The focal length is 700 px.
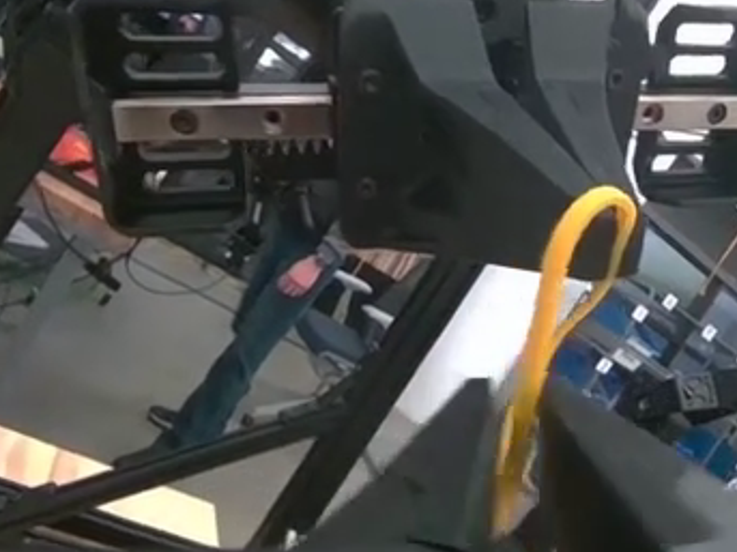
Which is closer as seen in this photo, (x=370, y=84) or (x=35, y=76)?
(x=370, y=84)

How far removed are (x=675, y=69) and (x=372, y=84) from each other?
97 millimetres

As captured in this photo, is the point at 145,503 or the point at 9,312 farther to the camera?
the point at 9,312

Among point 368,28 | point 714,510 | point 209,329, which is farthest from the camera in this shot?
point 209,329

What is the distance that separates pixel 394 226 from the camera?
0.171 meters

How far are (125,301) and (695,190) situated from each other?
3.758 m

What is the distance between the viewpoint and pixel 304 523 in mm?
661

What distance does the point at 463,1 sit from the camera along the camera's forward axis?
0.157 metres

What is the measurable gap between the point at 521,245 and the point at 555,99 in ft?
0.113

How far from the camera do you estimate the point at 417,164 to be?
16.3 centimetres

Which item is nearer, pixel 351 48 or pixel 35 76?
pixel 351 48

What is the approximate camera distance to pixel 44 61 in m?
0.478

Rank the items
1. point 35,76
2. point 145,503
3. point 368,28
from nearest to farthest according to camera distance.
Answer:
point 368,28 < point 35,76 < point 145,503

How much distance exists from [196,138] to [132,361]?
3208mm

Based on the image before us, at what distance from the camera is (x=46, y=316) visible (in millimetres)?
3081

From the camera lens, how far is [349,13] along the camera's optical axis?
15.2 cm

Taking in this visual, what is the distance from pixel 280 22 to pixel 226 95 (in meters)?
0.141

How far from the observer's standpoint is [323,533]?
2.41 inches

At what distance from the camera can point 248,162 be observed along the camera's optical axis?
0.183 metres

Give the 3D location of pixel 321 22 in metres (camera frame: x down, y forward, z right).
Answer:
(-0.104, 0.292, -0.018)

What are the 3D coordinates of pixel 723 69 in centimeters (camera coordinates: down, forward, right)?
(-6.0, 19.1, 10.3)

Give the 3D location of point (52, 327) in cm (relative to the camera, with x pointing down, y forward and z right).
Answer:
(21.7, 309.3, -130.6)

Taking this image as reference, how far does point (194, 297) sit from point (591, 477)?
4.239m
